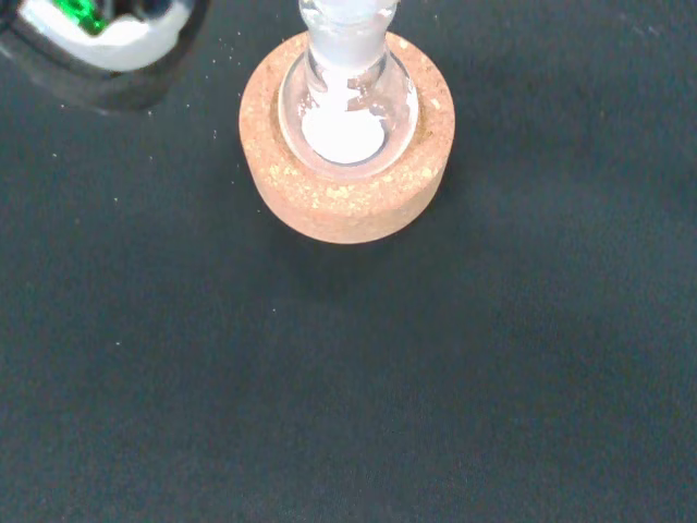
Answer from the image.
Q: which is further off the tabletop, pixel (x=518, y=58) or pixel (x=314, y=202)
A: pixel (x=314, y=202)
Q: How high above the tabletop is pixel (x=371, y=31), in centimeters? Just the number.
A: 8.1
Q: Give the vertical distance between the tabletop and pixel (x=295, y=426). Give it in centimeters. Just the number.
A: 0.0
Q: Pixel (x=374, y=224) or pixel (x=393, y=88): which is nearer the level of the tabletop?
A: pixel (x=374, y=224)
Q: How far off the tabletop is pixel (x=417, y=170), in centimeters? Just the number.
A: 2.7
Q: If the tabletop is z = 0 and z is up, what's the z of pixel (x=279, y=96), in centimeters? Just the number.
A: 3.1
